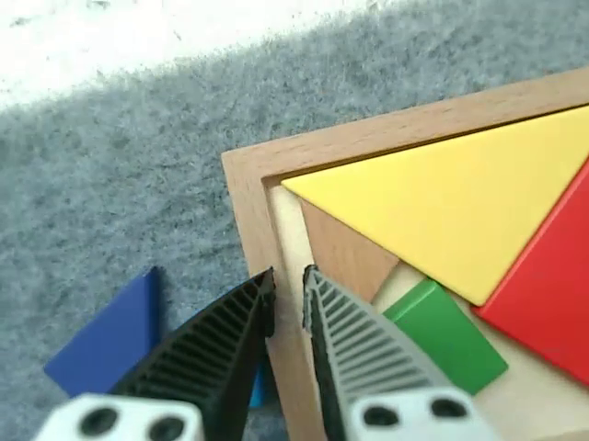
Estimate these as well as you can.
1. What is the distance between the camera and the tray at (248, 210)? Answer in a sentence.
The image puts the tray at (248, 210) at a depth of 122 millimetres.
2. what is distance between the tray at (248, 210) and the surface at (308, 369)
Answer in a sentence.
The 3D distance between the tray at (248, 210) and the surface at (308, 369) comes to 53 millimetres.
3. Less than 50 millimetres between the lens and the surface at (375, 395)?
no
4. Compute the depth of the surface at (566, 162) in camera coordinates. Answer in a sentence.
The surface at (566, 162) has a depth from the camera of 115 millimetres.
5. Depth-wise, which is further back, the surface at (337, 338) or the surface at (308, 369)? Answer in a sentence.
Between the surface at (337, 338) and the surface at (308, 369), the greater distance from the camera belongs to the surface at (308, 369).
